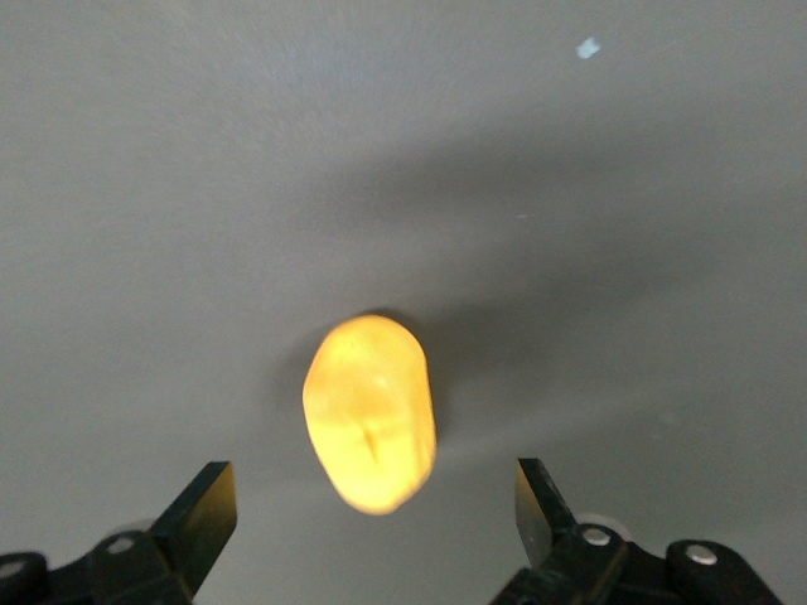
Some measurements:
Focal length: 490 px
Could you work out the full three-part move from my fingertips to the potato (inches)? Round it. -> 0 inches left; 1 inch up; 2 inches forward
